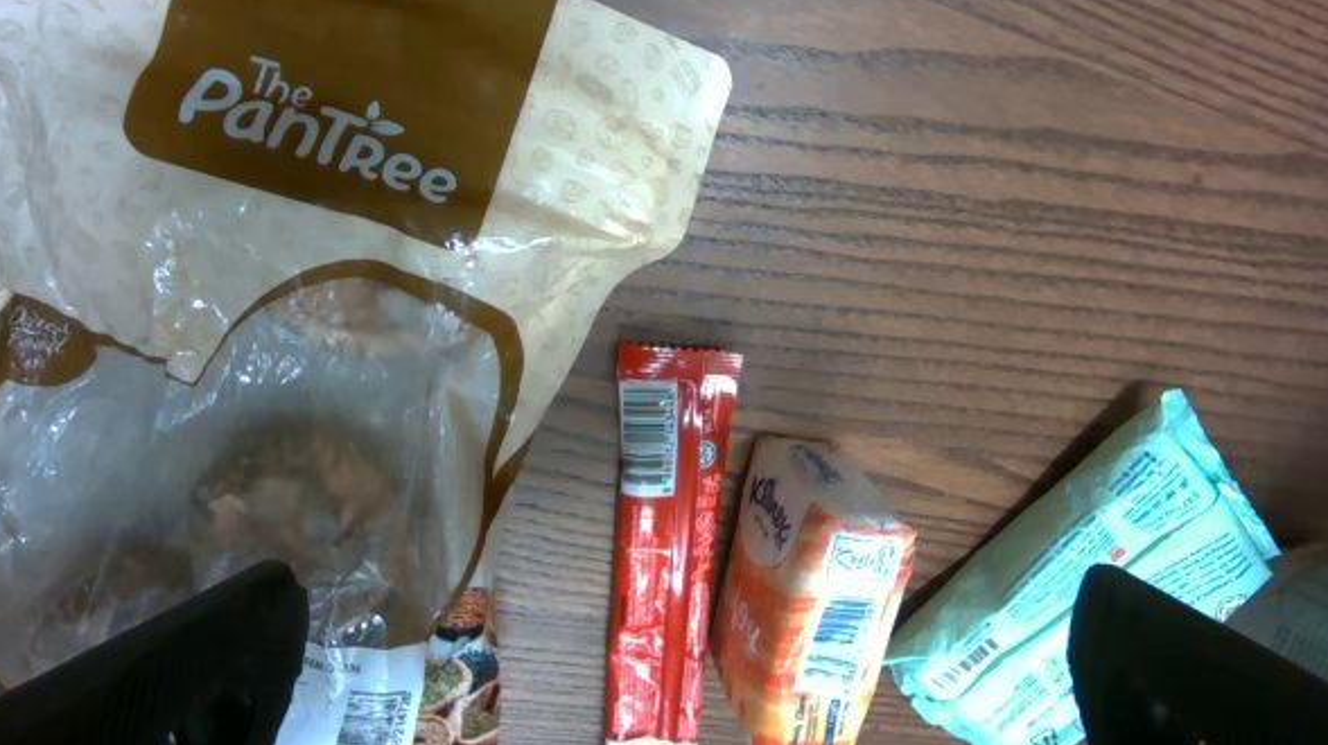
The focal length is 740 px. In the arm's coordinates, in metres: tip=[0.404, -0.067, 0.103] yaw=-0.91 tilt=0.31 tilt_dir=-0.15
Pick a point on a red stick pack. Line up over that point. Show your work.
Red stick pack: at (674, 380)
Spot straight below the gripper: (582, 373)
Error right in the picture ≈ 0.022 m
Error up in the picture ≈ -0.001 m
Picture right, in the arm's axes = (cos(yaw), sin(yaw)) = (cos(-0.91), sin(-0.91)) = (0.614, -0.790)
Picture up, in the arm's axes = (-sin(yaw), cos(yaw)) = (0.790, 0.614)
Move = error right * picture right + error up * picture up = 0.022 * (0.614, -0.790) + (-0.001) * (0.790, 0.614) = (0.013, -0.018) m
New position = tip + move = (0.404, -0.067) + (0.013, -0.018) = (0.417, -0.085) m
Length of the move = sqrt(0.013^2 + (-0.018)^2) = 0.022 m
Lined up to begin with (within 0.02 m)? 0.022 >= 0.02, so no
